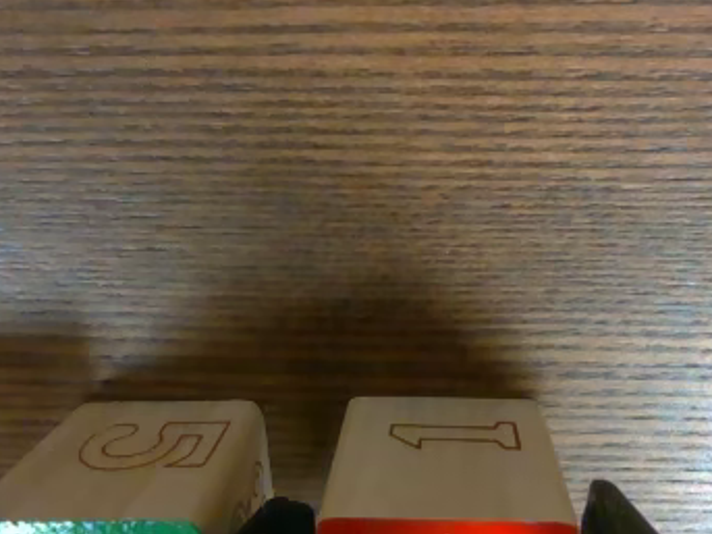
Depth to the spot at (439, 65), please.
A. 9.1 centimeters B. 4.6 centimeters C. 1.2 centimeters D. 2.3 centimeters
A
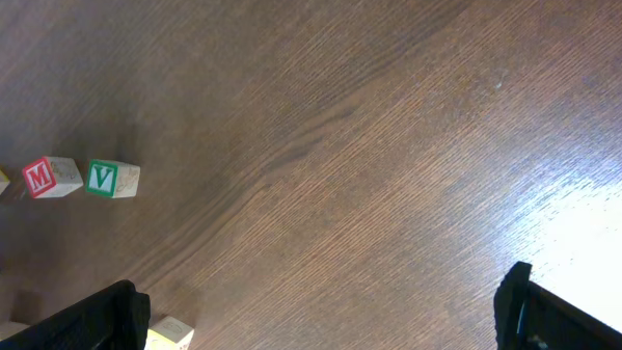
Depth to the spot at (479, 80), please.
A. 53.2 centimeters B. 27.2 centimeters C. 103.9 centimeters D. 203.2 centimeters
B
